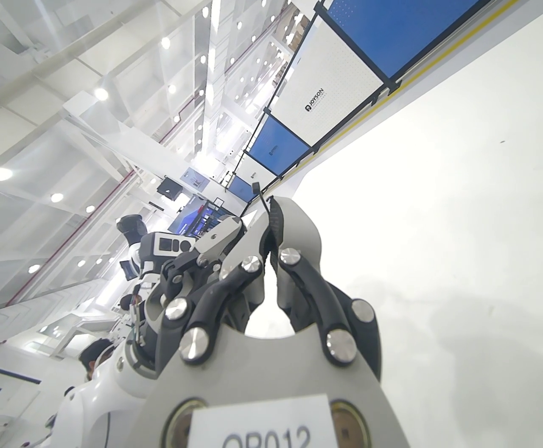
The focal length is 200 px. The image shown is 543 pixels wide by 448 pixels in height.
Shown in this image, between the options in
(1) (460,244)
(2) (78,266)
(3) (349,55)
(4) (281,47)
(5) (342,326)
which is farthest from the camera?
(4) (281,47)

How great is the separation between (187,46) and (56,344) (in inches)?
382.80

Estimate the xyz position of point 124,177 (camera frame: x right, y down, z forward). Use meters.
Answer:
(-4.969, -1.247, 6.247)

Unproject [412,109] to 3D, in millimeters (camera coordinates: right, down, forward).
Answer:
(273, -209, 378)

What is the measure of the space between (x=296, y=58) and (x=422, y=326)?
2.762 meters

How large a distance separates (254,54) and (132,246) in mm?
8379

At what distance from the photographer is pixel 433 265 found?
19.1cm

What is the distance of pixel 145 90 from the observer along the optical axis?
17.950 ft

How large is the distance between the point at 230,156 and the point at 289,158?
4351 mm

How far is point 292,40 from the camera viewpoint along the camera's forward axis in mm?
7239

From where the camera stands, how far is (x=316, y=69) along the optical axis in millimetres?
2167

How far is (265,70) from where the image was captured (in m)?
7.280

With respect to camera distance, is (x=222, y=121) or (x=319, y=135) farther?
(x=222, y=121)

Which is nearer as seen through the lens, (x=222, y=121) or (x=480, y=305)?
(x=480, y=305)

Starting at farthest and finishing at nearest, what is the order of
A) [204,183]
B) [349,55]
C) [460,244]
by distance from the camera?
[204,183] → [349,55] → [460,244]

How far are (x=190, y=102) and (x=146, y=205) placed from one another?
4.055 metres

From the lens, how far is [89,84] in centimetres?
411.6

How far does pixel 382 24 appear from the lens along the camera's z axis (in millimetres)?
1665

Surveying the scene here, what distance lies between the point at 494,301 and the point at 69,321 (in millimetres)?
9342

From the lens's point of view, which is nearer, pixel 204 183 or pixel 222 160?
pixel 204 183

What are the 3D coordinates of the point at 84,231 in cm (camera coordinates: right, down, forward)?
(-586.3, 49.0, 576.0)

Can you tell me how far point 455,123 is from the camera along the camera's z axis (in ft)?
0.871

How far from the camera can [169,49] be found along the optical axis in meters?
5.319
